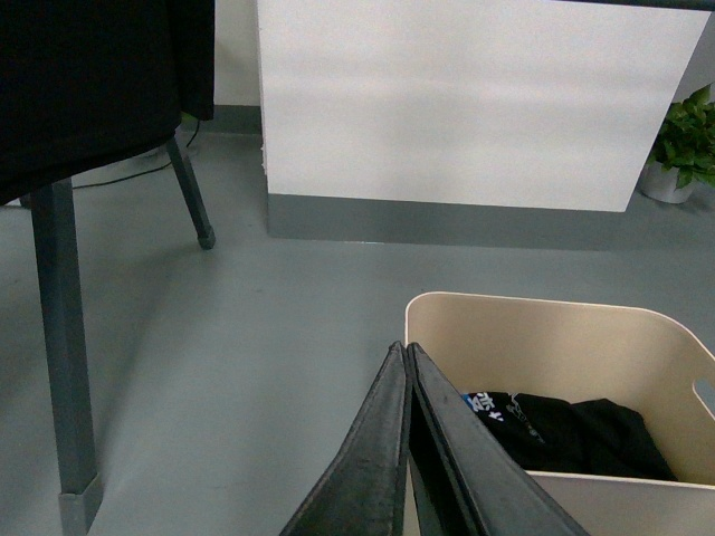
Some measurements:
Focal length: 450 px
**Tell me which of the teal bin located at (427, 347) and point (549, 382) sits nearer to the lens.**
Not in view

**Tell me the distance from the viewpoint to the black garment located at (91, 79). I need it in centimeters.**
35.5 cm

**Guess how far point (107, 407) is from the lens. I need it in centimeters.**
68.0 cm

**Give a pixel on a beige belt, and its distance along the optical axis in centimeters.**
Beige belt not found

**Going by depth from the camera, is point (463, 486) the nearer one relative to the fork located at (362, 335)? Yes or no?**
Not visible

